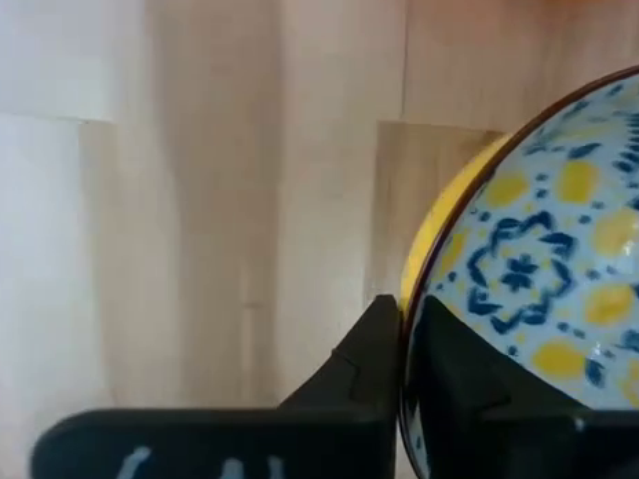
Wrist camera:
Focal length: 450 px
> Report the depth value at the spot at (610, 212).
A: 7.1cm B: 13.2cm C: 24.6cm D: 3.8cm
B
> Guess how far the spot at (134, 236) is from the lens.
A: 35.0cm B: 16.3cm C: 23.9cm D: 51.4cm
B
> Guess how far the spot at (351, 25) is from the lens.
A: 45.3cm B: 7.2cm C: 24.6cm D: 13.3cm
D
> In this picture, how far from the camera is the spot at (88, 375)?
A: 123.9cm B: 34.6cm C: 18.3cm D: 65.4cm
C
